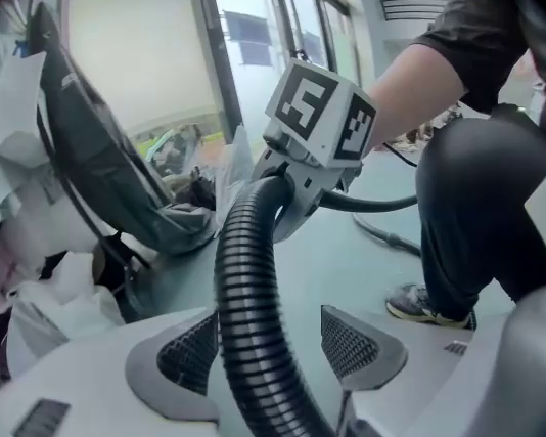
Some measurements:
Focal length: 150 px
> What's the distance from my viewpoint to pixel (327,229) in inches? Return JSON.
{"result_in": 28.0}
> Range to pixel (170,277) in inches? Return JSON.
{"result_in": 23.7}
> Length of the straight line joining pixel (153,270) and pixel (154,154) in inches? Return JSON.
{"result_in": 32.7}
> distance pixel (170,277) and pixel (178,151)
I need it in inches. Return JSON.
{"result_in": 36.2}
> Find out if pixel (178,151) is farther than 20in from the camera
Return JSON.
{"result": true}
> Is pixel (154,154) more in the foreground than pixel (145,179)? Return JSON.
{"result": false}
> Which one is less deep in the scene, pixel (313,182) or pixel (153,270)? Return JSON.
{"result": "pixel (313,182)"}
